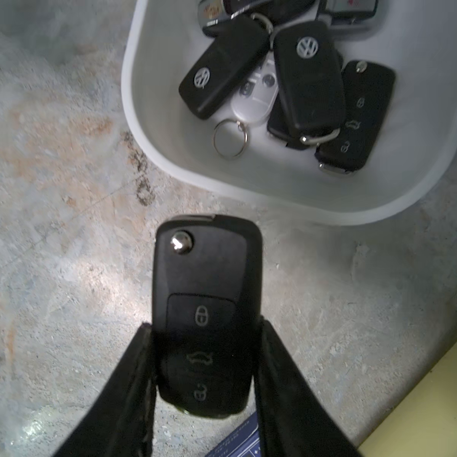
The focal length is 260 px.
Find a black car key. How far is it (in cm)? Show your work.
Location: (208, 250)
Endpoints: (203, 415), (208, 215)
Size in pixels = sqrt((208 - 203)**2 + (415 - 215)**2) = 200 px
True size ~ 6.1 cm
Depth = focal length * true size / size in pixels = 260 * 6.1 / 200 = 7.9 cm
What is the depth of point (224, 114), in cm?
19.3
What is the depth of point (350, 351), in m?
0.18
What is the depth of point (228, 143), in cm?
19.3
